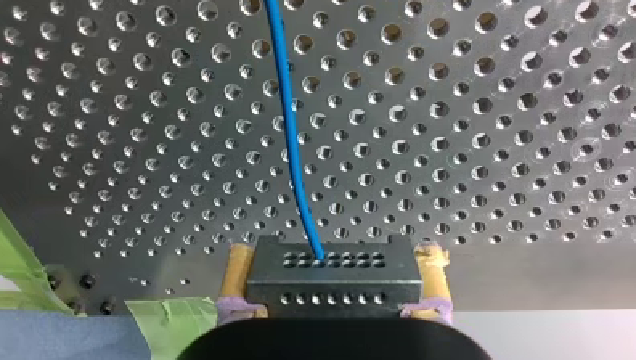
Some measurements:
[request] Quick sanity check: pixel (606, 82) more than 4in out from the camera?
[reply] yes
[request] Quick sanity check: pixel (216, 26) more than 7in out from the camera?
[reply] yes
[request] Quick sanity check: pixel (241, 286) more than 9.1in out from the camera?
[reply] no
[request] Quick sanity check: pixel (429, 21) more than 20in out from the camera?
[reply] no
